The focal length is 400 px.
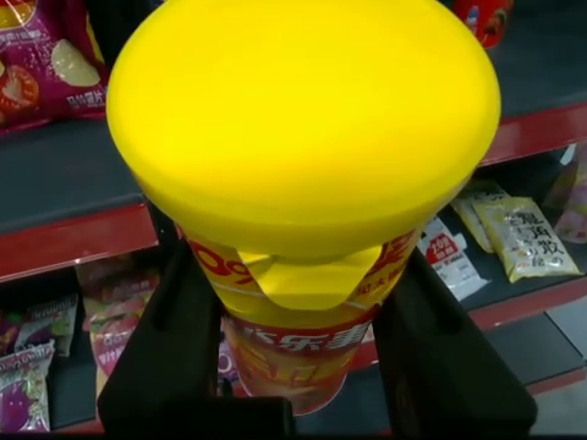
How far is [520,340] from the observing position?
3.650 feet

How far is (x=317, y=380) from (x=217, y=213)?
75 mm

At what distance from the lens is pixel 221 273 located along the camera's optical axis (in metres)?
0.07

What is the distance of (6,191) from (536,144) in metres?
0.51

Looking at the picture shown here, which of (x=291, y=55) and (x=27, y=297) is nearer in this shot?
(x=291, y=55)

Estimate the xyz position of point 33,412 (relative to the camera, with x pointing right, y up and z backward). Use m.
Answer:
(-0.405, -0.300, -0.579)

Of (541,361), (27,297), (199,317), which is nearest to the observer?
(199,317)

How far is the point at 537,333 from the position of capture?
1.13m

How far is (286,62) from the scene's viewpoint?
6.2 centimetres

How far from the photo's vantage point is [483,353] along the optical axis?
0.07 m

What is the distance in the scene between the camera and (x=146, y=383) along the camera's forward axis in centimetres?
6.5

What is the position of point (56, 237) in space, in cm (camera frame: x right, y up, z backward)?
(-19.9, -1.5, -31.7)

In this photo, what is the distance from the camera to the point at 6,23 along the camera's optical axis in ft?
1.22

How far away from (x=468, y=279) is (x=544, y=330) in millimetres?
567

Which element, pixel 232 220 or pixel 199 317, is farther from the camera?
pixel 199 317

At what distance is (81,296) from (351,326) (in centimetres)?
79.4

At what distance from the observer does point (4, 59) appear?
38.4 centimetres

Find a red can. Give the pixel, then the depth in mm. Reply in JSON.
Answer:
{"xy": [306, 122], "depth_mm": 57}
